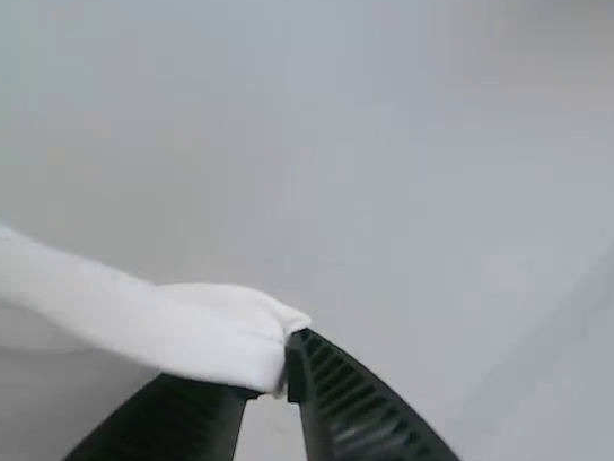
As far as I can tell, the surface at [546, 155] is 32 centimetres from the camera.
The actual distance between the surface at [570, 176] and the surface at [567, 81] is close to 6 centimetres.
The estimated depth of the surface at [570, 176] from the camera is 32 centimetres.
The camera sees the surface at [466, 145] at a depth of 30 centimetres.
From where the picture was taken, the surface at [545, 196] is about 32 centimetres away.
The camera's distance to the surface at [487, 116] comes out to 31 centimetres.
